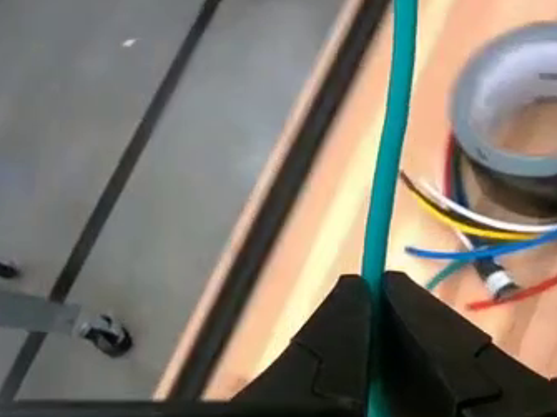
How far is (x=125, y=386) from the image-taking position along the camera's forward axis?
1.506 m

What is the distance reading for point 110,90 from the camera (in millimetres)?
1947

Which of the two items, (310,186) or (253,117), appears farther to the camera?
(253,117)

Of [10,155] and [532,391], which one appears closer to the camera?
[532,391]

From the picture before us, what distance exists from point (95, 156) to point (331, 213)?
1589 mm

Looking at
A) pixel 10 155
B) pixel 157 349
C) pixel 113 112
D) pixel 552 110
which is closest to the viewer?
pixel 552 110

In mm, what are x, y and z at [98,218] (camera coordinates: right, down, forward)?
(-572, 32, 1766)

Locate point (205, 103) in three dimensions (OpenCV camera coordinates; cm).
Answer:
(-22.5, -32.8, 170.6)

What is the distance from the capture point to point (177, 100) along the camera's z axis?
176.9 centimetres

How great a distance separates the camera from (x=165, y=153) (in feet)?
5.627

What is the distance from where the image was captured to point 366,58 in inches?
18.59

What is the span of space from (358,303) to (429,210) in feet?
1.045

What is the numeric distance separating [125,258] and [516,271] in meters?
1.441

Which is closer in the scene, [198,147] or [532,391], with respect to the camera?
[532,391]

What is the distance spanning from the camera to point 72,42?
84.87 inches

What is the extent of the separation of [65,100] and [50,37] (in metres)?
0.367

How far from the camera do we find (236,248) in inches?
18.16

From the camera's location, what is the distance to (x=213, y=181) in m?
1.585

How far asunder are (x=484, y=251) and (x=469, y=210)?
0.040 meters

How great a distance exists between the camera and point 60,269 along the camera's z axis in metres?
1.776

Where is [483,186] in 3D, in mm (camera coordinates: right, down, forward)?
(148, -16, 379)

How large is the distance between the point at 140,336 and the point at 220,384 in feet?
3.819

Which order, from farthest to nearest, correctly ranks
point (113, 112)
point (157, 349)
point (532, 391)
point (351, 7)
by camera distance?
point (113, 112) → point (157, 349) → point (351, 7) → point (532, 391)
